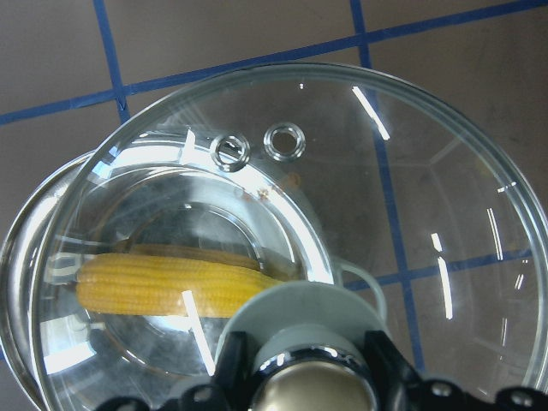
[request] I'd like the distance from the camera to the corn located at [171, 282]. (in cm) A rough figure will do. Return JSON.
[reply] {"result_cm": 25}
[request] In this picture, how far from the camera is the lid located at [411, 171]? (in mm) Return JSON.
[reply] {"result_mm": 340}
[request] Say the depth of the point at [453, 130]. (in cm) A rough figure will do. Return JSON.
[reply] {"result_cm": 18}
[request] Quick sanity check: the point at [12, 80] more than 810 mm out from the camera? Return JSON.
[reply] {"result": false}
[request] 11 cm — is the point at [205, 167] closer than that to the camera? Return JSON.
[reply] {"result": false}
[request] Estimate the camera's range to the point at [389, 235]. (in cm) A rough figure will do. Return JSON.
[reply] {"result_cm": 39}
